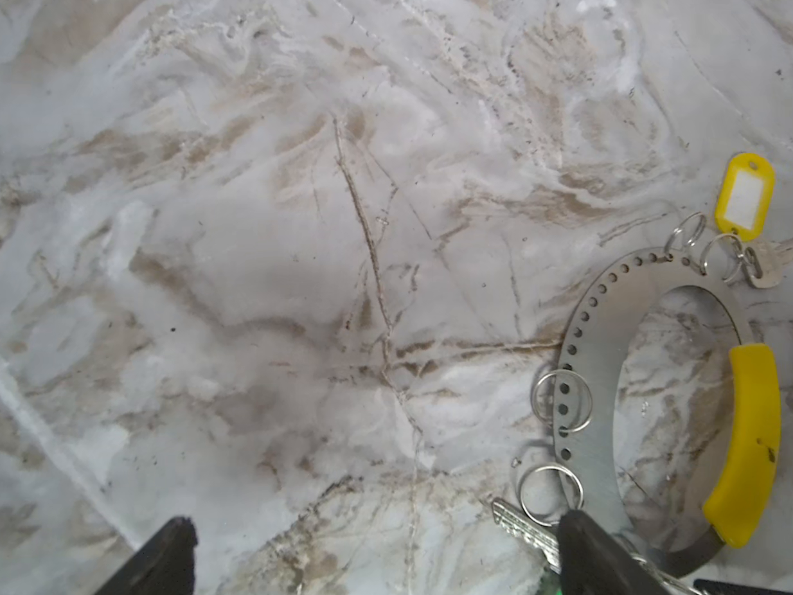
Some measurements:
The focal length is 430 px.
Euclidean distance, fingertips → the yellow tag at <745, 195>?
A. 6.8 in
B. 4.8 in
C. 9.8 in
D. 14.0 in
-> C
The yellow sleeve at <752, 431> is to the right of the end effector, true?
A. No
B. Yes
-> B
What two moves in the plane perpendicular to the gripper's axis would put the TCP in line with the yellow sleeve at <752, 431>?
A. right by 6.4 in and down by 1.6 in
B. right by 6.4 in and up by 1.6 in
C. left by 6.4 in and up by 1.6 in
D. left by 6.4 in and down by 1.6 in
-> A
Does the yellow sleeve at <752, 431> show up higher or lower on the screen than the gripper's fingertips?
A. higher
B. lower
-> A
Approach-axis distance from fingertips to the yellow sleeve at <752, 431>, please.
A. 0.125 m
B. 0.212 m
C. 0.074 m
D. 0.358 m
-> C
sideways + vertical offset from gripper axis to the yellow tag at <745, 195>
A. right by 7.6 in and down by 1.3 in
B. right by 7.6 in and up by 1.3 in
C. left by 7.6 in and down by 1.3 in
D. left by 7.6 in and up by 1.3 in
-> B
